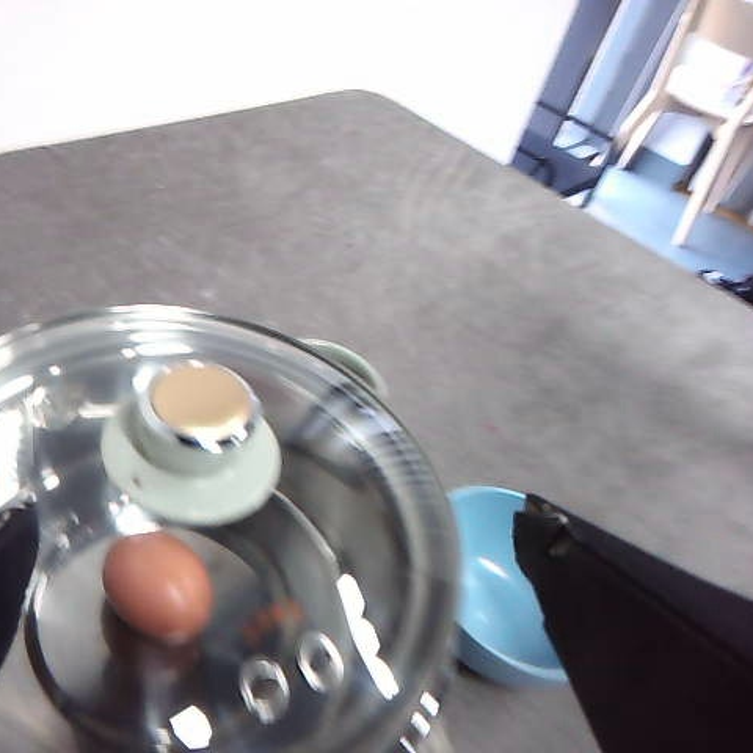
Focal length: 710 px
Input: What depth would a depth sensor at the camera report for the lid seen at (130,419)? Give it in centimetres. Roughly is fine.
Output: 30 centimetres
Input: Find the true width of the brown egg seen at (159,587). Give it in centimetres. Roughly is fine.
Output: 6 centimetres
